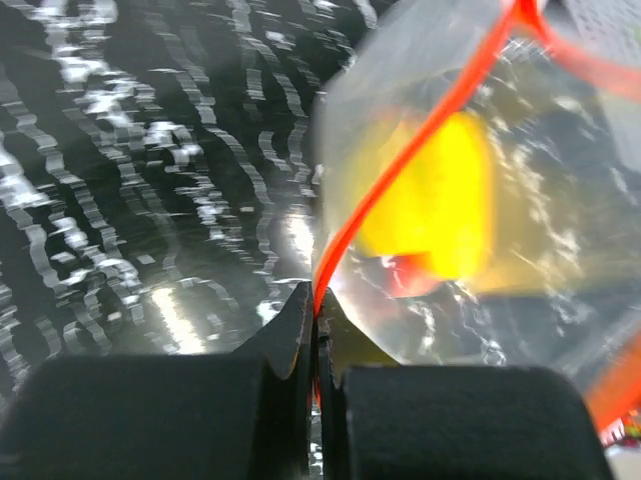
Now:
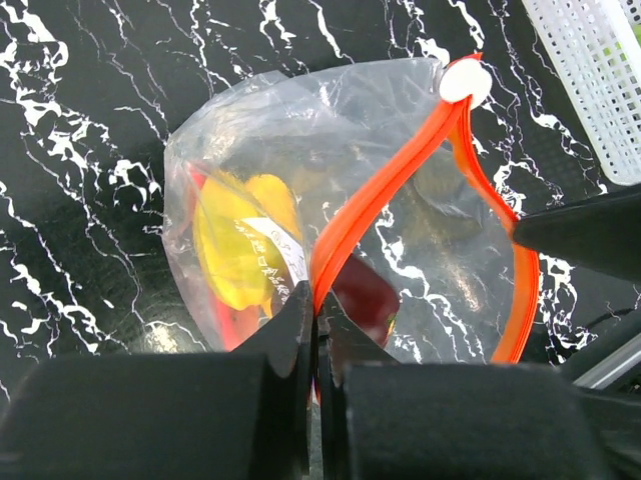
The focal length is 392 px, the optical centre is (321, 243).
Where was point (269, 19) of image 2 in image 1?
out of view
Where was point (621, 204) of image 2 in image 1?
moved
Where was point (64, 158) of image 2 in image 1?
[100, 117]
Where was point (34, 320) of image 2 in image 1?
[75, 275]
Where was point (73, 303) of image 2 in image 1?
[112, 259]
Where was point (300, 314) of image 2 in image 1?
on the gripper
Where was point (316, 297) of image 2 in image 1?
on the gripper
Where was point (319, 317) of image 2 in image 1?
on the gripper
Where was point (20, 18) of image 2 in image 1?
out of view
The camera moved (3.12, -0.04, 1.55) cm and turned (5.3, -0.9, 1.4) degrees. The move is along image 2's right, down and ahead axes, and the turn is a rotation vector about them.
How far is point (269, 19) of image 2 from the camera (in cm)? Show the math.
Match in image 1: out of view, so can't triangulate
Depth ~ 36.0 cm
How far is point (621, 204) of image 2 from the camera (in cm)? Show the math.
Match in image 1: it moved, so can't triangulate
Depth ~ 14.0 cm
